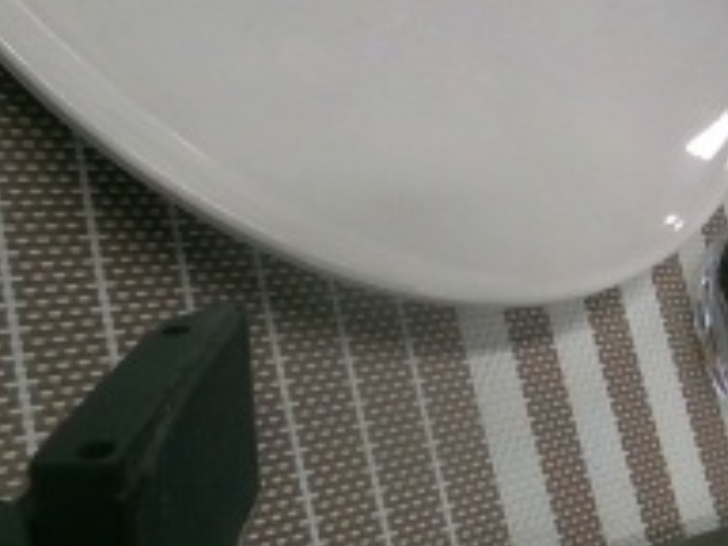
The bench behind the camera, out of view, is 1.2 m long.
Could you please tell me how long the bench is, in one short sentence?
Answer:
The bench is 1.2 m long.
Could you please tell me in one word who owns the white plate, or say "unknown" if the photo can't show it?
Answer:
Unknown
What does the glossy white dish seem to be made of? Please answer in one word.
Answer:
Ceramic
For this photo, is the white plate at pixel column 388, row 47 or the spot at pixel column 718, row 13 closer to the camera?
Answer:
white plate at pixel column 388, row 47
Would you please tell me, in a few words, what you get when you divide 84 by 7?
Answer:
It is 12.
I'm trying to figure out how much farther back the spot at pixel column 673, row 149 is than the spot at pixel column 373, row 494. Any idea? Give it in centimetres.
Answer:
4.5
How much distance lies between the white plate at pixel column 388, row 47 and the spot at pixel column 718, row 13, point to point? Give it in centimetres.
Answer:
9.5
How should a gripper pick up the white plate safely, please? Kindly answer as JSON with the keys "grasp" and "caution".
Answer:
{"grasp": "pinch the rim gently and lift slowly", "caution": "keep it level and avoid bumping nearby objects"}
